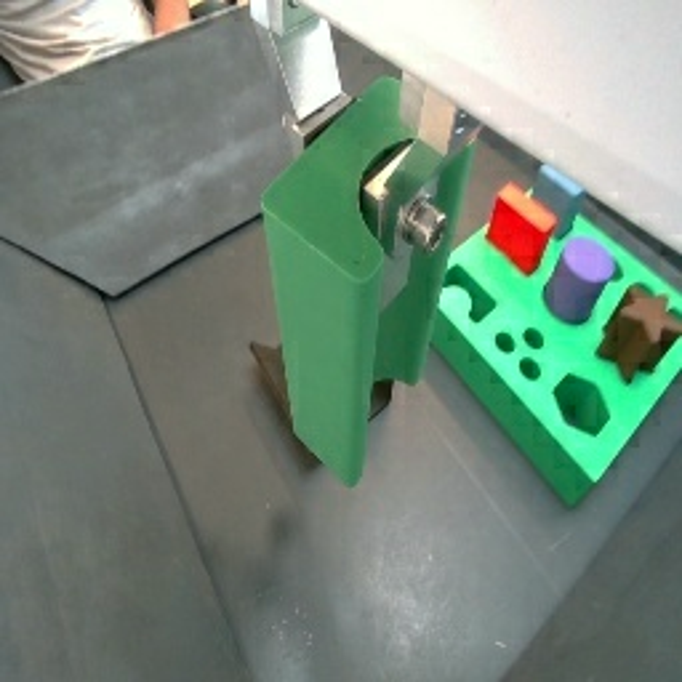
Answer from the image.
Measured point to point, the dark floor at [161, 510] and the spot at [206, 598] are 7.4cm apart.
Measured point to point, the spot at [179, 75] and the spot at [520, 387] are 51.3cm apart.
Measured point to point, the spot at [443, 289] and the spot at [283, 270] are 38.0cm apart.
